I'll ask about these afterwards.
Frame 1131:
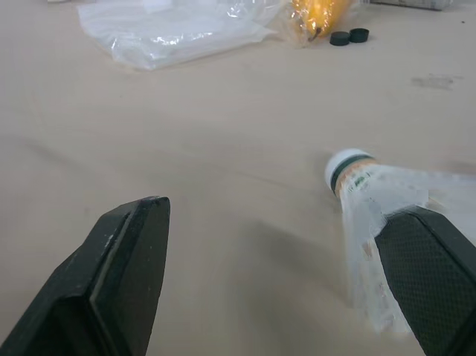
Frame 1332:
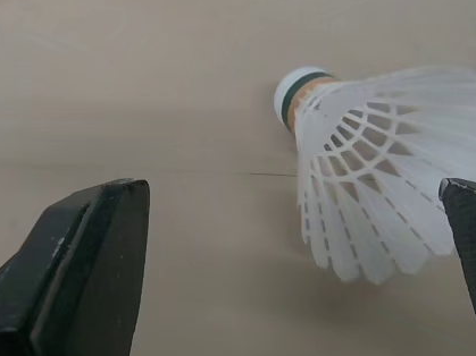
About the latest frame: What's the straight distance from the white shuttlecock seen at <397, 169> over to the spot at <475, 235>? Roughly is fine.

55mm.

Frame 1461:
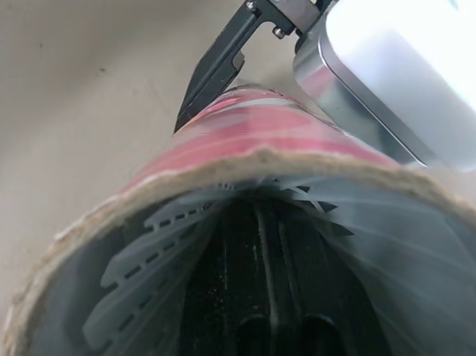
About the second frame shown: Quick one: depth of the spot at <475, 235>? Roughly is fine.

86mm.

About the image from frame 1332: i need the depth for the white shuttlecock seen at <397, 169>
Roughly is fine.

139mm.

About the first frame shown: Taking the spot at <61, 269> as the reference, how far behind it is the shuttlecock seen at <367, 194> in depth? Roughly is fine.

44mm.

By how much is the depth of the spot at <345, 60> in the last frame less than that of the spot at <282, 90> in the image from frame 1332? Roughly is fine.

104mm.

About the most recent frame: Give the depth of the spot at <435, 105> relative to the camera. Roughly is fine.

64mm.

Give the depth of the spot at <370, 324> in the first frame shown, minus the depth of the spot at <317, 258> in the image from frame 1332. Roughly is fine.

-34mm.

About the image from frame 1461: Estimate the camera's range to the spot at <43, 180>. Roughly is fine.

163mm.

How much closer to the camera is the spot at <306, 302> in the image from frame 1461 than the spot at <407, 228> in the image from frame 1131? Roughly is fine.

20mm.

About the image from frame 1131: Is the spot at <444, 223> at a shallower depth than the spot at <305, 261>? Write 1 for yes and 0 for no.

1

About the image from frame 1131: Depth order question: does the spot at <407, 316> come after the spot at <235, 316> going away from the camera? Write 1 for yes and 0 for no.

0

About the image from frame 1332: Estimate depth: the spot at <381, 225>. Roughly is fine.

130mm.

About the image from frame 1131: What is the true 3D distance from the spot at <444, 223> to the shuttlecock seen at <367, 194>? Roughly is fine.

32mm.

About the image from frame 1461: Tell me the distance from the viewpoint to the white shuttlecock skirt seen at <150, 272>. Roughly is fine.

64mm.

